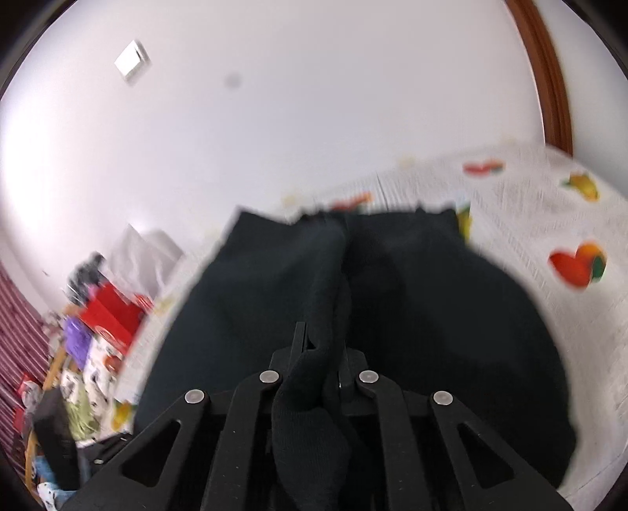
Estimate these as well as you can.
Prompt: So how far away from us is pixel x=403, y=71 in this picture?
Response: Pixel x=403, y=71 sits about 305 mm away.

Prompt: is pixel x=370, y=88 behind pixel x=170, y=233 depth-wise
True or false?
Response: False

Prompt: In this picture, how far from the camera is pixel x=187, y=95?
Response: Depth: 353 mm.

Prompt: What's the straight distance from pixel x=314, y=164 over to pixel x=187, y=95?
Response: It comes to 314 mm.

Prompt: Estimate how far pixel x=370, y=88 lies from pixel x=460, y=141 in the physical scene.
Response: My estimate is 205 mm.

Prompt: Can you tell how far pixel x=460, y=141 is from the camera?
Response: The depth is 376 mm.

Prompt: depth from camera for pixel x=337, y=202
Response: It's roughly 416 mm from the lens.

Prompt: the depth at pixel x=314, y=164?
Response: 453 mm or so.

